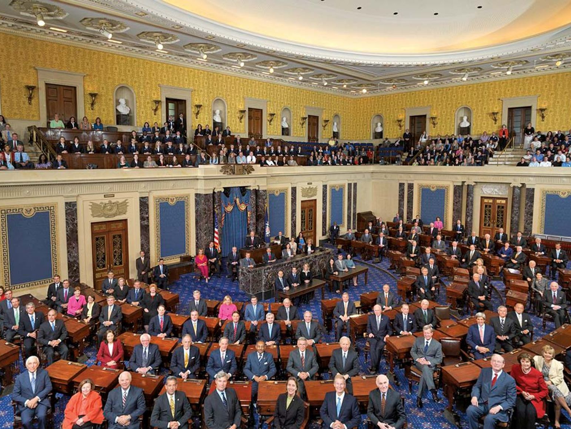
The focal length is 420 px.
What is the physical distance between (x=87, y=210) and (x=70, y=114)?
5248 millimetres

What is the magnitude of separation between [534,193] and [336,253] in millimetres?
8760

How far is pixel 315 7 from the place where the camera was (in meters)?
15.8

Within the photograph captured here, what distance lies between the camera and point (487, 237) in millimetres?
15913

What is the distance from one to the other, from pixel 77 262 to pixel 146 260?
2.05 meters

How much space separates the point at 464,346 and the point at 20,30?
16221 millimetres

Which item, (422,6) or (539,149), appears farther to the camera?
(539,149)

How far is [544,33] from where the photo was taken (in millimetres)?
16232

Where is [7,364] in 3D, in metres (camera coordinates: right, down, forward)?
(-4.85, 2.61, 7.27)

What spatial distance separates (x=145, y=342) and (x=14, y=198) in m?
6.93

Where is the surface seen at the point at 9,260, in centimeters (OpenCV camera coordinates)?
(-753, 124, 1133)

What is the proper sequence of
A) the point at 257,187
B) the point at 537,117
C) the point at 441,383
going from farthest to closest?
the point at 537,117
the point at 257,187
the point at 441,383

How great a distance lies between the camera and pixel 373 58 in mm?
19603

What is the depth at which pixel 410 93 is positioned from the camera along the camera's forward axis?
26.1 metres

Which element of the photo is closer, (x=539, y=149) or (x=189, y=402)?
(x=189, y=402)

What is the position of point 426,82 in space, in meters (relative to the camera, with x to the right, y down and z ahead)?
(7.60, -7.14, 23.25)

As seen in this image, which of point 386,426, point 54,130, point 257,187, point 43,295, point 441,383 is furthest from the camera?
point 257,187

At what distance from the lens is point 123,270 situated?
13986 mm

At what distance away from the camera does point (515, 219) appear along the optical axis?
19044 mm

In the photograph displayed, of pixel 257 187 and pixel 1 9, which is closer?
pixel 1 9

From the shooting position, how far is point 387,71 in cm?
2241

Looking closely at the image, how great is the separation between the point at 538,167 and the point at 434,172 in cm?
458

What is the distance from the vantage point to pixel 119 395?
5.91m
